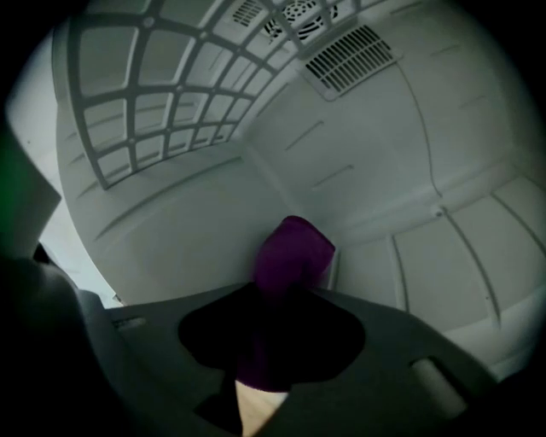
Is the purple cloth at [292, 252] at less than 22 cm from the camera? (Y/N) Y
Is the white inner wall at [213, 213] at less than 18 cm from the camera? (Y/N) Y
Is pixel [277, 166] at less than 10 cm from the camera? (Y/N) N
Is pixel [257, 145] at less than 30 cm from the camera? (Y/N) Y
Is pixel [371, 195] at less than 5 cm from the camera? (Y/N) N
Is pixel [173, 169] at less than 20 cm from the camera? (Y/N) Y
